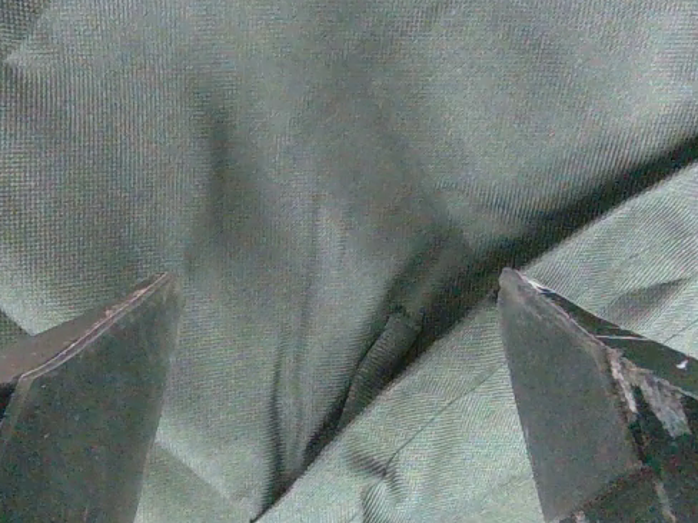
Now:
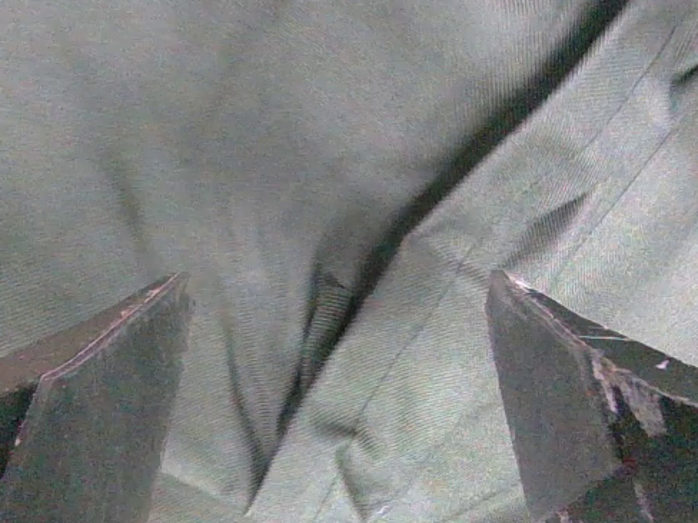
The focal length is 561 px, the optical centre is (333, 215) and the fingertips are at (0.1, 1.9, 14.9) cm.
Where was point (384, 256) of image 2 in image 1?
[459, 298]
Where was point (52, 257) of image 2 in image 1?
[128, 215]
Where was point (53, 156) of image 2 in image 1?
[158, 107]
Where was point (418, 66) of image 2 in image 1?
[557, 110]
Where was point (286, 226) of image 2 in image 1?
[370, 243]
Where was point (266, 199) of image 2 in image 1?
[357, 210]
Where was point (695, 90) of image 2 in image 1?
out of view
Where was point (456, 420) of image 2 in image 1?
[487, 482]
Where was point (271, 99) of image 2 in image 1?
[392, 107]
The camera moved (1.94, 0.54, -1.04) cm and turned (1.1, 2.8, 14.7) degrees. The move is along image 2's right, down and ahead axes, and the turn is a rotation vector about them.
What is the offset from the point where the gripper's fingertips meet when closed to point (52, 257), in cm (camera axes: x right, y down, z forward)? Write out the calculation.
Match in image 1: (128, 215)
Lens distortion: small
Without the rotation = (128, 215) rotated by (-1.1, -2.8, -14.7) degrees = (105, 282)
Disparity in x = 105 − 52 = 53 px
Pixels from centre = 105 − 333 = -228 px
Depth = (focal length × move right − pixels from centre × move ahead) ÷ disparity = (561 × 1.94 − (-228) × (-1.04)) ÷ 53 = (1088.34 − 237.12) ÷ 53 = 851.22 ÷ 53 = 16.1 cm
Right of the camera = (x − centre x) × depth ÷ focal length = (52 − 333) × 16.1 ÷ 561 = -8.1 cm
Down from the camera = (y − centre y) × depth ÷ focal length = (257 − 215) × 16.1 ÷ 561 = 1.2 cm
Offset = (right, down, depth) − fingertips = (-8.1, 1.2, 16.1) − (0.1, 1.9, 14.9) = (-8.2, -0.7, 1.2) cm
Between the fingers? no
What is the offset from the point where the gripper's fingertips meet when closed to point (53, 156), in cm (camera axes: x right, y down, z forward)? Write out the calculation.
Match in image 1: (158, 107)
Lens distortion: small
Without the rotation = (158, 107) rotated by (-1.1, -2.8, -14.7) degrees = (107, 168)
Disparity in x = 107 − 53 = 54 px
Pixels from centre = 107 − 333 = -226 px
Depth = (focal length × move right − pixels from centre × move ahead) ÷ disparity = (561 × 1.94 − (-226) × (-1.04)) ÷ 54 = (1088.34 − 235.04) ÷ 54 = 853.3 ÷ 54 = 15.8 cm
Right of the camera = (x − centre x) × depth ÷ focal length = (53 − 333) × 15.8 ÷ 561 = -7.9 cm
Down from the camera = (y − centre y) × depth ÷ focal length = (156 − 215) × 15.8 ÷ 561 = -1.7 cm
Offset = (right, down, depth) − fingertips = (-7.9, -1.7, 15.8) − (0.1, 1.9, 14.9) = (-8.0, -3.6, 0.9) cm
Between the fingers? no
